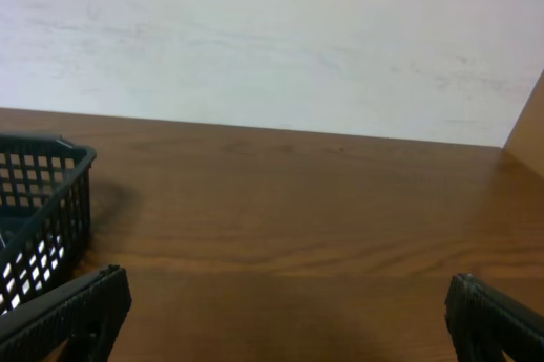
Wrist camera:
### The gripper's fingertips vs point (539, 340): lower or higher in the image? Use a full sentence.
The gripper's fingertips are higher in the image.

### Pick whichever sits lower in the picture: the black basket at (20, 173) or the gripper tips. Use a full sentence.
The gripper tips are lower in the picture.

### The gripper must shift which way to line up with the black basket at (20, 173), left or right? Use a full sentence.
The black basket lies to the gripper's left.

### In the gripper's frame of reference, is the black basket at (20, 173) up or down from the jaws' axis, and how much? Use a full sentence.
Move 0.075 m down.

